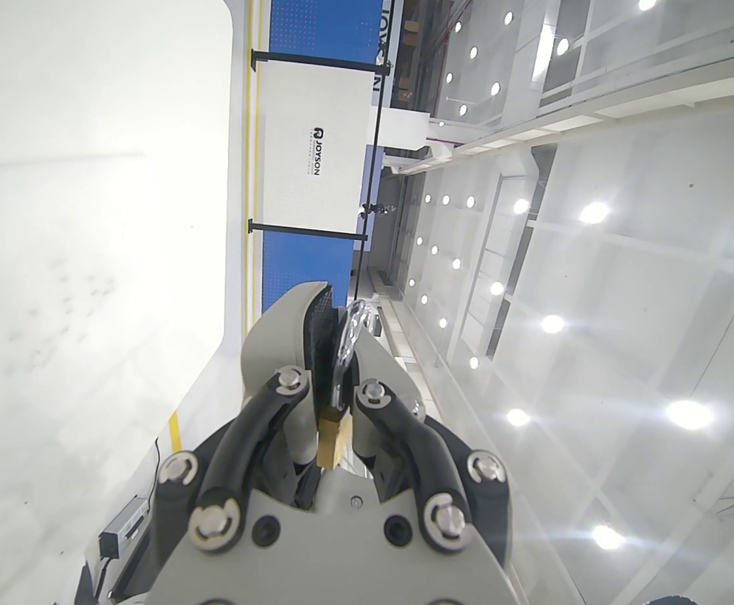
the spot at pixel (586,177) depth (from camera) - 753 cm
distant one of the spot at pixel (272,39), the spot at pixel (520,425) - the spot at pixel (520,425)
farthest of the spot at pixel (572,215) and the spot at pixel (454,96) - the spot at pixel (454,96)
